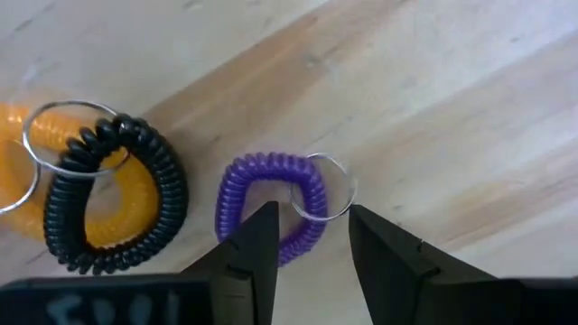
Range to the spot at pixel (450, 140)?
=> 10.9 centimeters
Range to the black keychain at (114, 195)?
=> 10.0 centimeters
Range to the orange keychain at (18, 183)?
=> 9.3 centimeters
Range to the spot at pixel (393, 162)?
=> 11.1 centimeters
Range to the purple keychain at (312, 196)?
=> 10.3 centimeters
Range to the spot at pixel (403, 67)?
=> 9.3 centimeters
